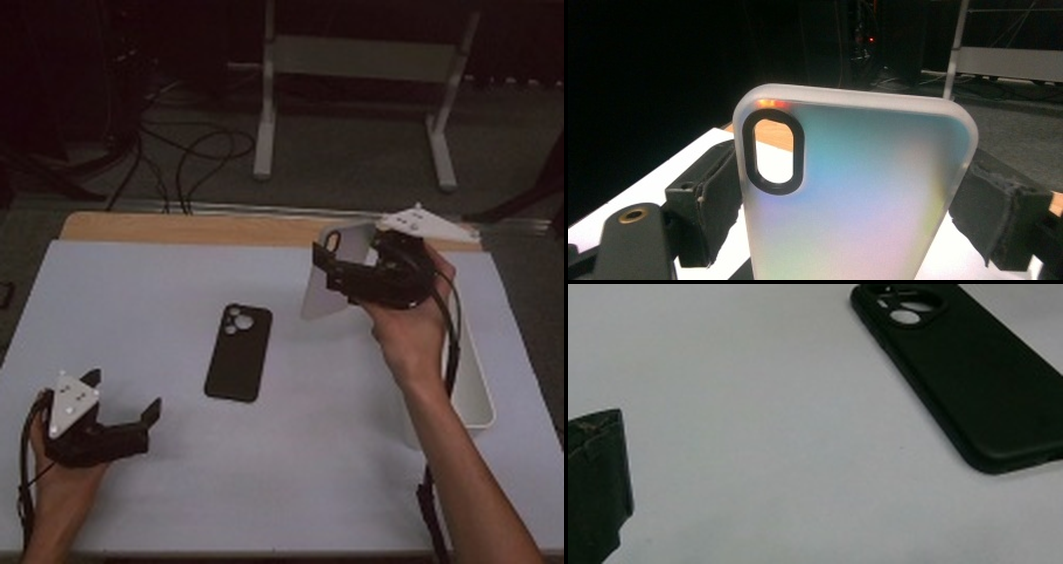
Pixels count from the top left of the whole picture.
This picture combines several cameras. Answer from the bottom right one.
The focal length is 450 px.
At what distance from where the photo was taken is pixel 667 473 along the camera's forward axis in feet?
0.606

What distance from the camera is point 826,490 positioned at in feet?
0.600

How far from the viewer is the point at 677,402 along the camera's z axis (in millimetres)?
216

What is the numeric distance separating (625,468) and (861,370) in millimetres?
172

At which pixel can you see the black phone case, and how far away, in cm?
[966, 372], 23.2 cm

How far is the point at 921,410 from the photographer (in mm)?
223

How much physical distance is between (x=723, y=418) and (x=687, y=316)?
98 millimetres

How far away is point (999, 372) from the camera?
9.20 inches

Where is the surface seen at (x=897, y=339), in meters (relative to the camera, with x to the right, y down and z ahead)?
(0.045, -0.047, 0.251)

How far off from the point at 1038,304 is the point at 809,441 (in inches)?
8.43

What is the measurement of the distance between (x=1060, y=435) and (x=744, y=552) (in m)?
0.144

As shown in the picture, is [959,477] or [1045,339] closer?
[959,477]

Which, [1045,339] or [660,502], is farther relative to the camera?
[1045,339]

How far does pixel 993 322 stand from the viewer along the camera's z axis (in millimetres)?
270

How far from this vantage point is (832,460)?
194mm

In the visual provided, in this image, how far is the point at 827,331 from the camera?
272mm

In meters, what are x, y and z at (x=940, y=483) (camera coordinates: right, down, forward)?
(0.052, 0.025, 0.189)

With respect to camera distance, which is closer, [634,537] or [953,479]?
[634,537]
